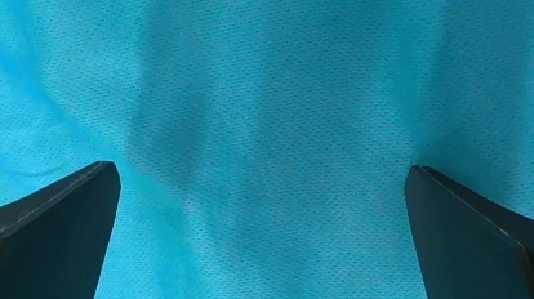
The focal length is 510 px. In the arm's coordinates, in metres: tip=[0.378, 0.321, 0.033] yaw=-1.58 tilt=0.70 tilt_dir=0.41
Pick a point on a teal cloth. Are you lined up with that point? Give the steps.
Teal cloth: pixel (261, 9)
Going straight down, the gripper lands at: (271, 167)
Gap right in the image ≈ -0.001 m
Gap up in the image ≈ 0.049 m
Image right, in the arm's axes = (cos(yaw), sin(yaw)) = (cos(-1.58), sin(-1.58)) = (-0.009, -1.000)
Image up, in the arm's axes = (-sin(yaw), cos(yaw)) = (1.000, -0.009)
Move = gap right × image right + gap up × image up = -0.001 × (-0.009, -1.000) + 0.049 × (1.000, -0.009) = (0.049, 0.001) m
Target = tip + move = (0.378, 0.321) + (0.049, 0.001) = (0.427, 0.322) m
Length of the move = √(0.049² + 0.001²) = 0.049 m
Lined up (within 0.02 m)? 0.049 ≥ 0.02, so no
